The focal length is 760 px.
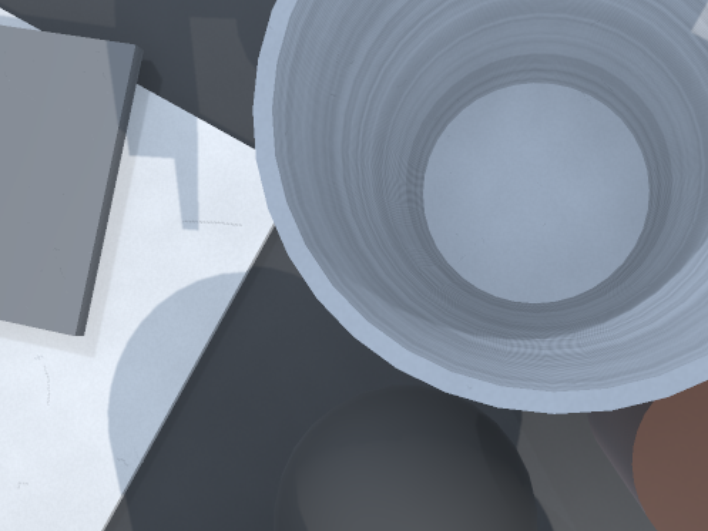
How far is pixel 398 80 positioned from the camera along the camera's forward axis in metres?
0.157

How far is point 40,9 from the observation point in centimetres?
22.4

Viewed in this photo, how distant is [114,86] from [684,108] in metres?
0.146

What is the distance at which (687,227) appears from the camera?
152 mm

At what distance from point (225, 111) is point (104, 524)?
116 mm

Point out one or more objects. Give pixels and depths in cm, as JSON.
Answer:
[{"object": "tile", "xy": [27, 168], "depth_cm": 21.4}, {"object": "cup", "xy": [561, 144], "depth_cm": 18.7}]

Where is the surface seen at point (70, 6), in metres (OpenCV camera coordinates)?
(-0.081, -0.074, 0.222)

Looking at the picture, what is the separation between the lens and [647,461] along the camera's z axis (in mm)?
116

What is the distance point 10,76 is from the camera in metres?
0.217

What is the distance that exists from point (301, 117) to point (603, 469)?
0.118m

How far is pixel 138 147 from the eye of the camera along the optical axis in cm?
21.2

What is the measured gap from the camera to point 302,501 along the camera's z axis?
14.8 cm

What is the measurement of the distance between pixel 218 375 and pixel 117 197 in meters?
0.057

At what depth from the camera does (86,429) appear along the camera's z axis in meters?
0.210

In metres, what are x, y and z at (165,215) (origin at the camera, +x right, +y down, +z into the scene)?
(-0.051, -0.014, 0.209)
